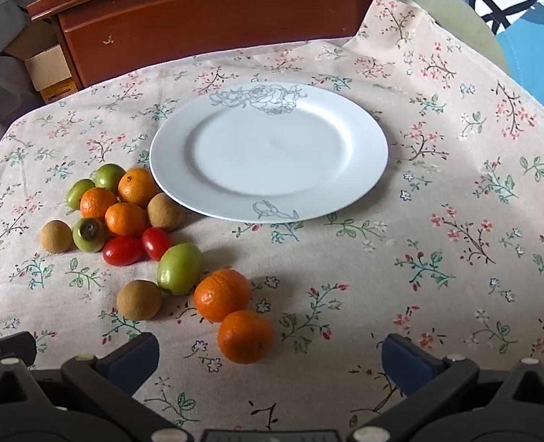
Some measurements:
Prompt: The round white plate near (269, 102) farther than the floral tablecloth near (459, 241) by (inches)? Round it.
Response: 5

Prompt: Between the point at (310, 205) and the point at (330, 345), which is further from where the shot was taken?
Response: point at (310, 205)

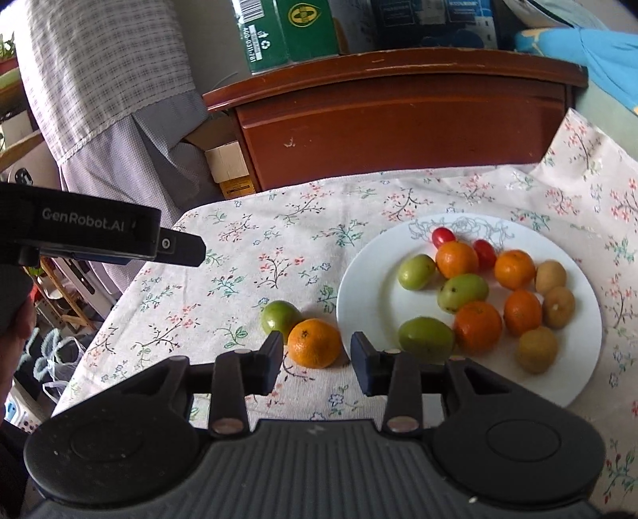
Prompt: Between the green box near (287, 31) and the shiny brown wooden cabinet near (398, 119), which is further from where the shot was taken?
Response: shiny brown wooden cabinet

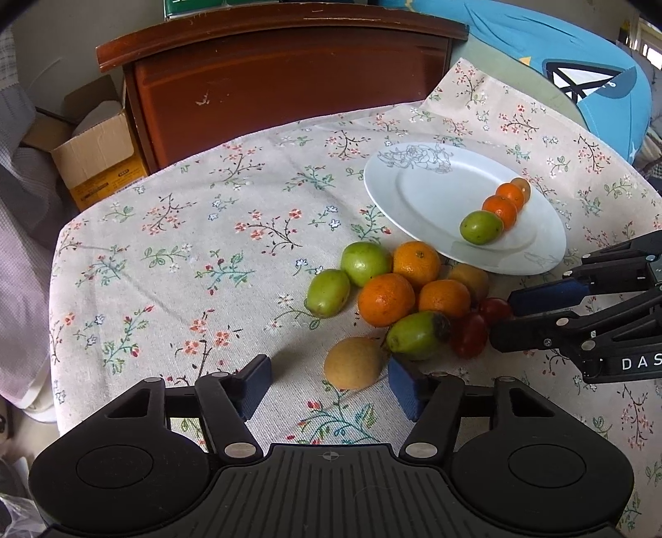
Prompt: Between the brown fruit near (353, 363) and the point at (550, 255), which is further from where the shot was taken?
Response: point at (550, 255)

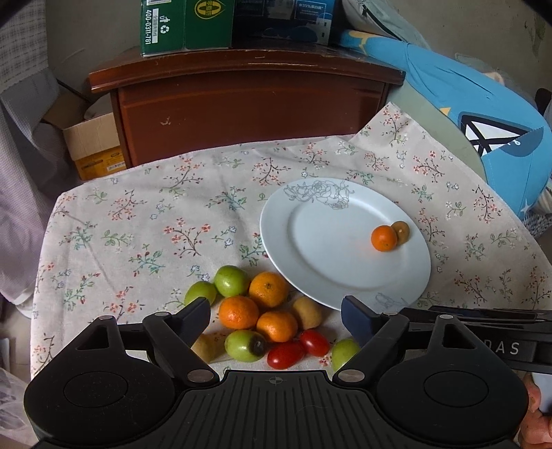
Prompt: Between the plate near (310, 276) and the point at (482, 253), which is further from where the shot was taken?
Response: point at (482, 253)

